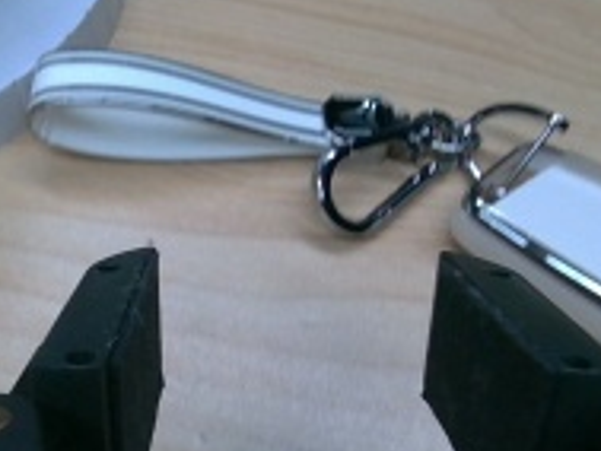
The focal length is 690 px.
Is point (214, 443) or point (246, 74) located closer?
point (214, 443)

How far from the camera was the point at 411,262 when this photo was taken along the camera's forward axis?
0.164 metres

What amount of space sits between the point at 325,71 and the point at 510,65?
0.177 feet

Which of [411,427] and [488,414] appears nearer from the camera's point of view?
[488,414]

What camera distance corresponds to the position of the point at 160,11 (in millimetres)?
207

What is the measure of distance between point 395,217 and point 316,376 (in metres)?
0.047

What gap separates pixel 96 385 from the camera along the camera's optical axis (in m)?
0.068

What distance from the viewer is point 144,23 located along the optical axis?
20.3 centimetres

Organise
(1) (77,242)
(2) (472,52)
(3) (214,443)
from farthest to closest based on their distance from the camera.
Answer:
(2) (472,52) → (1) (77,242) → (3) (214,443)

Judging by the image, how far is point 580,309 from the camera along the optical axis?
0.489ft

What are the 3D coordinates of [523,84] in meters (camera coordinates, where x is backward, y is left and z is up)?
(-0.204, -0.062, 0.039)

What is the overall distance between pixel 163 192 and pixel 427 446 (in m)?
0.084

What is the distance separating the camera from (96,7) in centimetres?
18.6

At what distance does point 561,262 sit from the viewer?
0.150 metres

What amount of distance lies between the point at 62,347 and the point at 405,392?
0.296ft

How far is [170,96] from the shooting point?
16.0 centimetres

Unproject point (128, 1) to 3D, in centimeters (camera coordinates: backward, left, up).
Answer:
(-20.8, 5.1, 6.6)

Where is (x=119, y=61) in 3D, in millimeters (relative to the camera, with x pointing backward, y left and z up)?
(-160, 42, 38)

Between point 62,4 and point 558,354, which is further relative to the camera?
point 62,4

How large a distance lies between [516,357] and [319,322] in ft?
0.257

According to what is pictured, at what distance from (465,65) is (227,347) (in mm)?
113

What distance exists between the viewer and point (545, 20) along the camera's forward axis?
0.726 ft

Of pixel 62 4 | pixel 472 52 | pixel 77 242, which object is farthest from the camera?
pixel 472 52
